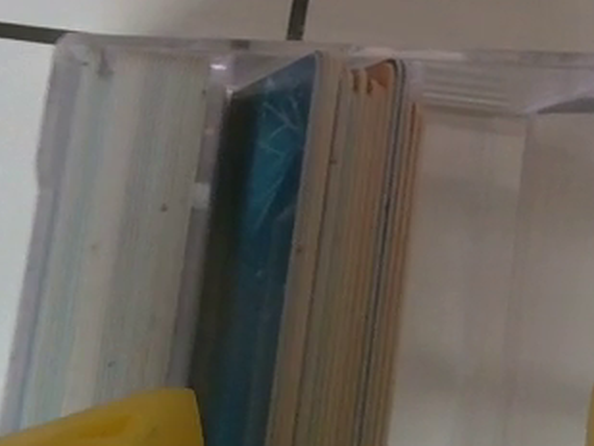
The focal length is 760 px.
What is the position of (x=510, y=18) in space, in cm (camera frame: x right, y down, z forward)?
(4.7, -4.5, 16.1)

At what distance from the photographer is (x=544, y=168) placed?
15.8cm

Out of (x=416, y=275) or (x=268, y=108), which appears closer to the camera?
(x=268, y=108)

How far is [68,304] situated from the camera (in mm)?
120

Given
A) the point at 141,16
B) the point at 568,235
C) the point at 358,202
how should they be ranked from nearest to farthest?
the point at 358,202, the point at 568,235, the point at 141,16

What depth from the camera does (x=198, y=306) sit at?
11.2 cm

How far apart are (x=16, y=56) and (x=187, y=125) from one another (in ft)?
0.302

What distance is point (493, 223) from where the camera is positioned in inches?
6.31

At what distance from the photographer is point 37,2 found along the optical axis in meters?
0.189

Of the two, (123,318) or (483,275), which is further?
(483,275)

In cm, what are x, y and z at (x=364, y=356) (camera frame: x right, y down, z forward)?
(0.9, 1.8, 10.3)

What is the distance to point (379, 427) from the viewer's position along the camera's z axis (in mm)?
106

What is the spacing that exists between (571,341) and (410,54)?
0.071 metres

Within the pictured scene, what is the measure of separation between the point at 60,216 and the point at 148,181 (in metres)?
0.015

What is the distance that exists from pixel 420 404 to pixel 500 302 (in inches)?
1.08

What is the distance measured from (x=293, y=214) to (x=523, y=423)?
8.4cm

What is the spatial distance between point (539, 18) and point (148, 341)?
10.5 cm

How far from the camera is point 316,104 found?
0.342ft

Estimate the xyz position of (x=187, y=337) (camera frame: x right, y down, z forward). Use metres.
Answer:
(-0.015, 0.016, 0.114)

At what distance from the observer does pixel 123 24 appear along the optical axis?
18.3 cm

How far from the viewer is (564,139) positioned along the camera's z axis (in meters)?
0.157

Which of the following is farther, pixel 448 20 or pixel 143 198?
pixel 448 20

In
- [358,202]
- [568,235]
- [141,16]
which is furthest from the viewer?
[141,16]
